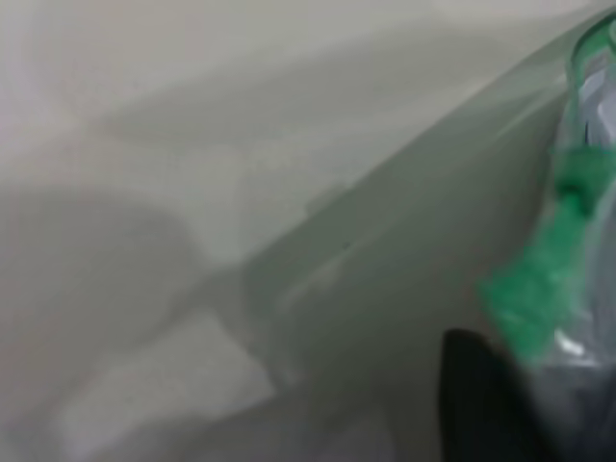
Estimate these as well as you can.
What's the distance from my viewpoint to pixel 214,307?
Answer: 12.1 centimeters
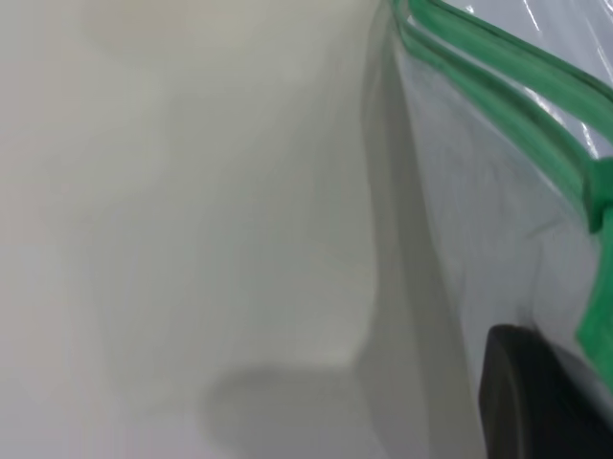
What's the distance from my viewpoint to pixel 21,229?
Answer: 24.1 centimeters
